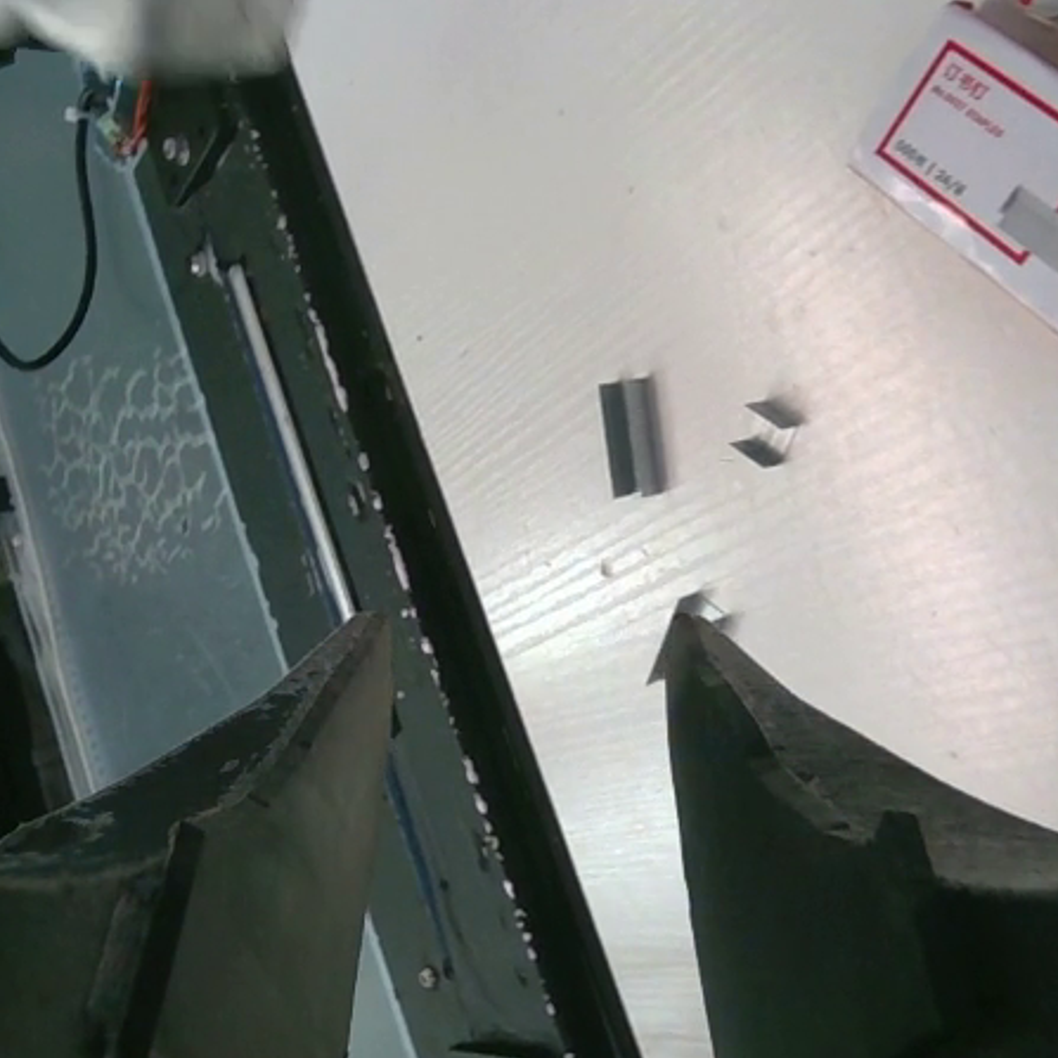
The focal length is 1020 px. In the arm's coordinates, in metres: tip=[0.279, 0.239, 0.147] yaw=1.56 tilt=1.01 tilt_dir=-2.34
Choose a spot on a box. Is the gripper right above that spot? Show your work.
Box: at (1042, 183)
Where the gripper would land: (970, 488)
Offset right in the image ≈ 0.013 m
Offset up in the image ≈ 0.067 m
Image right, in the arm's axes = (cos(yaw), sin(yaw)) = (cos(1.56), sin(1.56)) = (0.011, 1.000)
Image up, in the arm's axes = (-sin(yaw), cos(yaw)) = (-1.000, 0.011)
Move = offset right × image right + offset up × image up = 0.013 × (0.011, 1.000) + 0.067 × (-1.000, 0.011) = (-0.067, 0.014) m
New position = tip + move = (0.279, 0.239) + (-0.067, 0.014) = (0.212, 0.253) m
Length of the move = √((-0.067)² + 0.014²) = 0.068 m
Lined up (within 0.02 m)? 0.068 ≥ 0.02, so no
